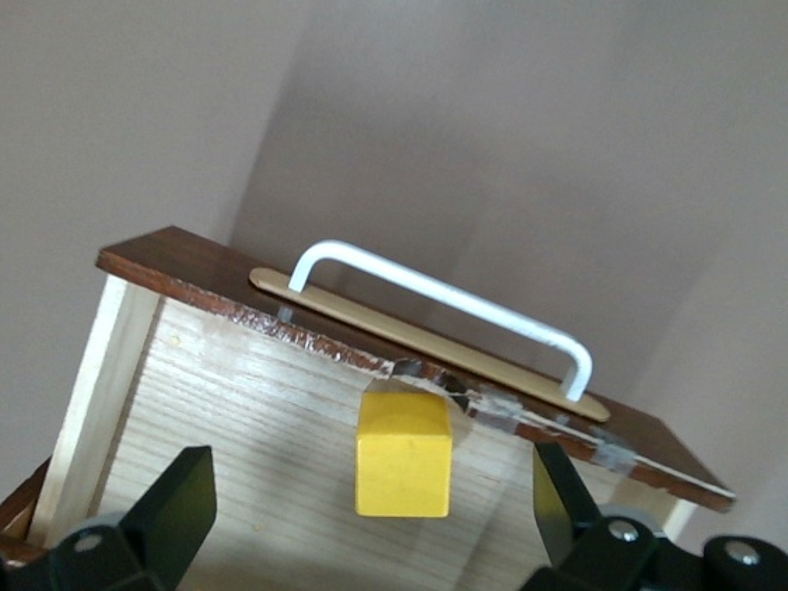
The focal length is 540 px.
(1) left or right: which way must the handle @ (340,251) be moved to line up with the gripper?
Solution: right
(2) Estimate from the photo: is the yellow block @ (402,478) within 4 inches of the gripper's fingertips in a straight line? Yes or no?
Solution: no
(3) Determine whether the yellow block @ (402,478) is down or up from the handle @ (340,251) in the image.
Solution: down
